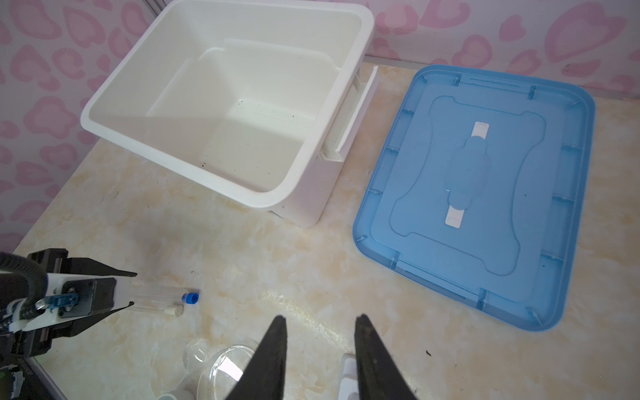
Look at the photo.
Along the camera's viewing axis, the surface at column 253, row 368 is 67 mm out.
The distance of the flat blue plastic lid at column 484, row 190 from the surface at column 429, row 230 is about 93 mm.
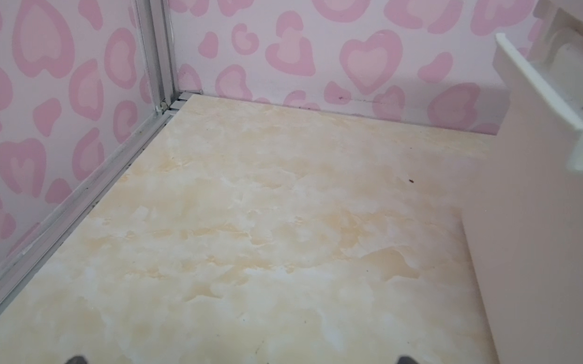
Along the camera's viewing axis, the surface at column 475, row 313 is 240 mm out.
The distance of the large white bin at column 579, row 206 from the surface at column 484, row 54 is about 310 mm.
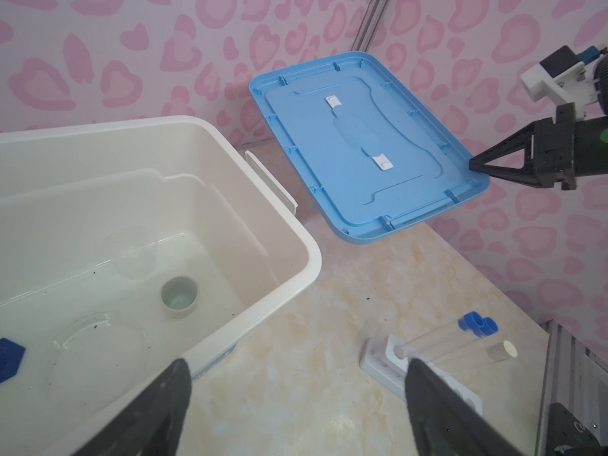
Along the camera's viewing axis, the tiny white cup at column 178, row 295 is 327 mm out.
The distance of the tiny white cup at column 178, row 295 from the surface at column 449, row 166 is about 406 mm.
